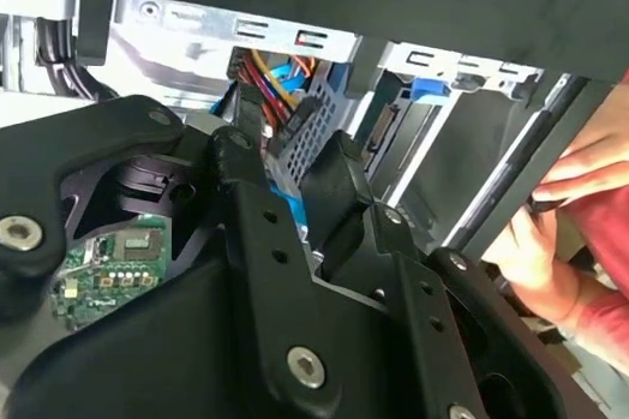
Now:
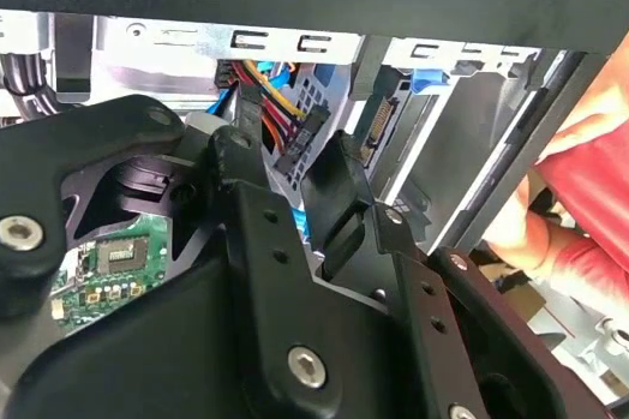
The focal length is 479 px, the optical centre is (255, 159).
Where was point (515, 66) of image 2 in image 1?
[519, 87]
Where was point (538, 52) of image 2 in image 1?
[539, 73]
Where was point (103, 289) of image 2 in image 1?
[117, 275]
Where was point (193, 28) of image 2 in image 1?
[200, 11]
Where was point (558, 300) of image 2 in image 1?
[595, 366]
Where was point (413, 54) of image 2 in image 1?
[409, 60]
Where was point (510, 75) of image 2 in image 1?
[514, 95]
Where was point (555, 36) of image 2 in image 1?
[552, 58]
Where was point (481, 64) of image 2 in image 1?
[483, 80]
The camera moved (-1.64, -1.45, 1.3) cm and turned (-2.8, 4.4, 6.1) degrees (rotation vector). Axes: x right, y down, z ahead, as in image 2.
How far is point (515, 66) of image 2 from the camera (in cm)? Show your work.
Same point in image 1: (519, 87)
Lens distortion: small
Without the rotation = (519, 87) rotated by (2.8, -4.4, -6.1) degrees = (465, 41)
Parallax in x = 465 - 515 = -50 px
Pixels from centre = 465 - 255 = 210 px
Depth = (focal length × move right - pixels from centre × move ahead) / parallax = (479 × (-1.64) - 210 × 1.3) / (-50) = (-785.56 - 273) / (-50) = -1058.56 / (-50) = 21.2 cm
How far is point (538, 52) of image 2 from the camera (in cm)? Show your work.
Same point in image 1: (539, 73)
Lens distortion: small
Without the rotation = (539, 73) rotated by (2.8, -4.4, -6.1) degrees = (483, 26)
Parallax in x = 483 - 538 = -55 px
Pixels from centre = 483 - 255 = 228 px
Depth = (focal length × move right - pixels from centre × move ahead) / parallax = (479 × (-1.64) - 228 × 1.3) / (-55) = (-785.56 - 296.4) / (-55) = -1081.96 / (-55) = 19.7 cm
